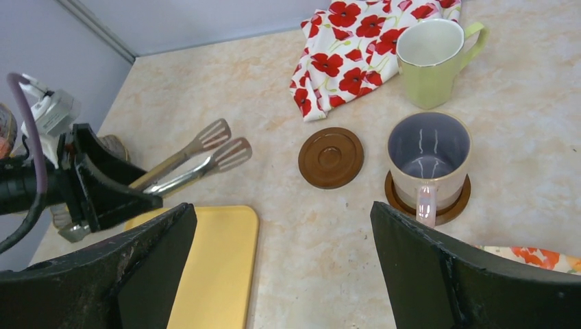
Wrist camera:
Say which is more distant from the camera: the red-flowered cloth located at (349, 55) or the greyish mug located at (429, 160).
The red-flowered cloth is further.

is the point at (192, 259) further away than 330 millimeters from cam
yep

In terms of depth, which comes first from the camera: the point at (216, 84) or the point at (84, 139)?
That's the point at (84, 139).

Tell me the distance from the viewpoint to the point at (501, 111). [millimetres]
Close to 423 millimeters.

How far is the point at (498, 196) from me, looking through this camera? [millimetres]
Roughly 380 millimeters.

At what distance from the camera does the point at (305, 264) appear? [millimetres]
439 millimeters or so.

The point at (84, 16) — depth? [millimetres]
811 millimeters, roughly.

